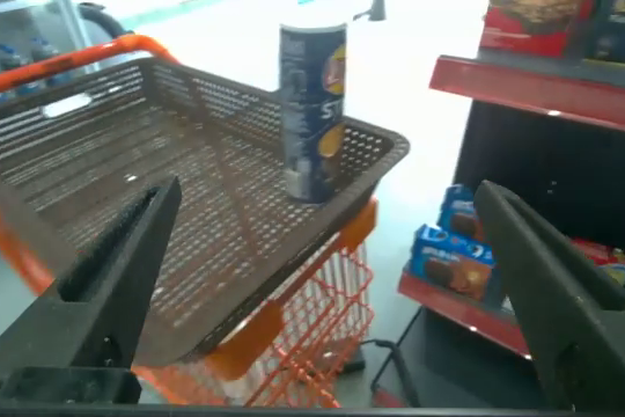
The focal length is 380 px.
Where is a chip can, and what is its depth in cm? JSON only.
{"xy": [311, 45], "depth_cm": 33.6}
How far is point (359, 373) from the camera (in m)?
1.091
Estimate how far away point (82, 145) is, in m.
0.579
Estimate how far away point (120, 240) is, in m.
0.098
